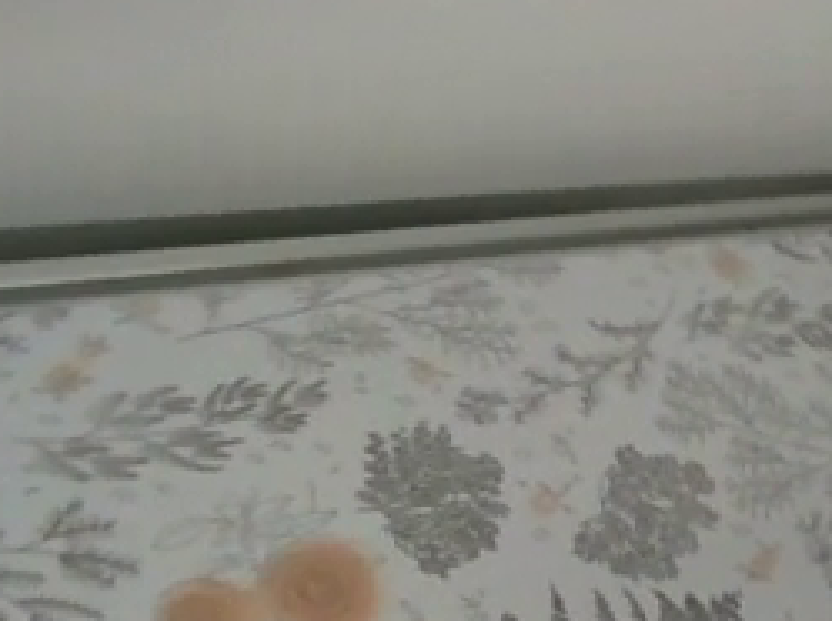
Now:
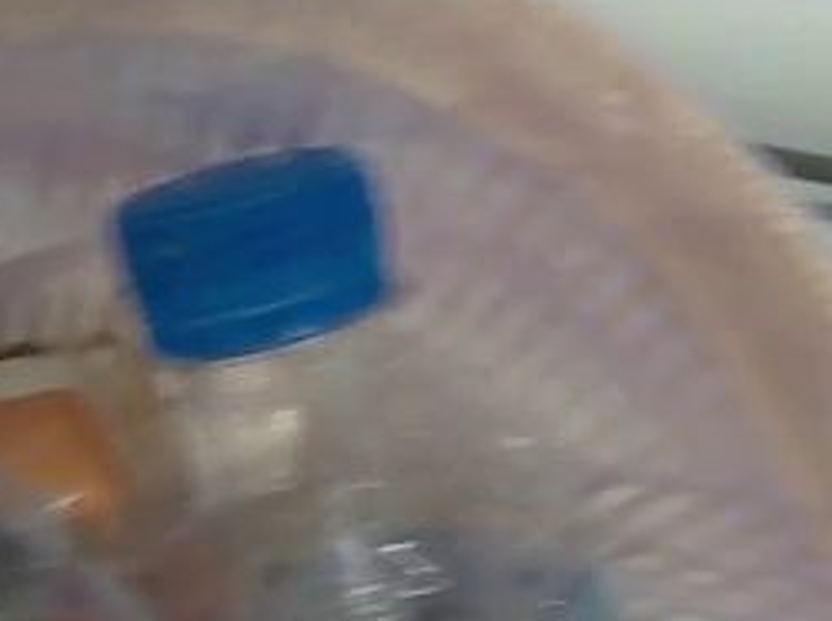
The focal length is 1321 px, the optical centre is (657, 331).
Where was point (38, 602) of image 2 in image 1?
out of view
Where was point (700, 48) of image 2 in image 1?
[131, 130]
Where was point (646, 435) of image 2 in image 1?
out of view
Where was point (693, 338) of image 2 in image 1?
out of view
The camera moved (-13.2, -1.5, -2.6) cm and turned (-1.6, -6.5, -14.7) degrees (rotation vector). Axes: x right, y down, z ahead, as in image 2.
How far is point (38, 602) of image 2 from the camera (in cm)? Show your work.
Same point in image 1: out of view, so can't triangulate
Depth by eye ≈ 17.2 cm
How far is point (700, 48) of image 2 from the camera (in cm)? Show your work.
Same point in image 1: (131, 130)
Lens distortion: small
Corrected for the turn = (131, 130) rotated by (1.6, 6.5, 14.7) degrees = (364, -5)
Parallax in x = 364 - 700 = -336 px
Pixels from centre = 364 - 657 = -293 px
Depth = (focal length × move right - pixels from centre × move ahead) / parallax = (1321 × (-13.2) - (-293) × (-2.6)) / (-336) = (-17437.2 - 761.8) / (-336) = -18199 / (-336) = 54.2 cm
